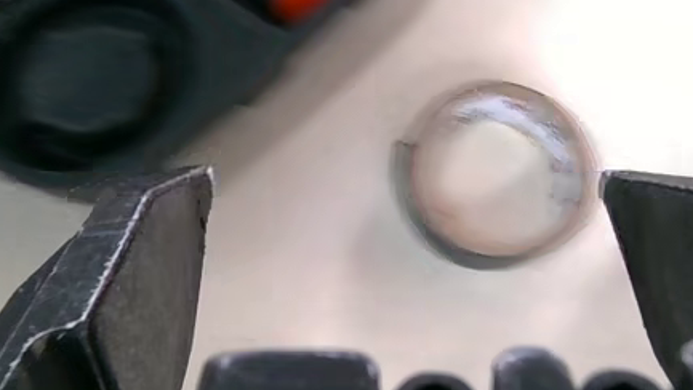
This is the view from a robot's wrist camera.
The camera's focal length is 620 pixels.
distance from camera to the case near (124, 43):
15.5 cm
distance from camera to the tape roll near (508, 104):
15.9 cm
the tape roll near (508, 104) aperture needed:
4.9 cm
